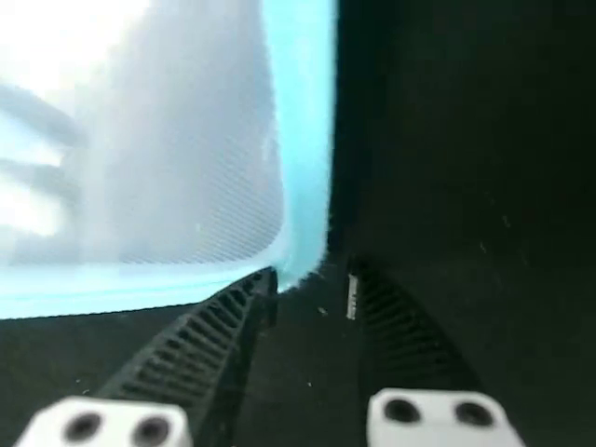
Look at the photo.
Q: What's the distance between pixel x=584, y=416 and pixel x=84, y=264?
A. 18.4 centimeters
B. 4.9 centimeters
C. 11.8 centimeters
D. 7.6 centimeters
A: A
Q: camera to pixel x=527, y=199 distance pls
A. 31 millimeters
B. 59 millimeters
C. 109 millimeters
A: C
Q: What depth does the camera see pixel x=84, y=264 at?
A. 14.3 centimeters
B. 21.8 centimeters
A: A
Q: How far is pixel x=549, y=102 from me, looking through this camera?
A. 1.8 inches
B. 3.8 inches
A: B
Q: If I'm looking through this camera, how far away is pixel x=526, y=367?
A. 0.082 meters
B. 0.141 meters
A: B
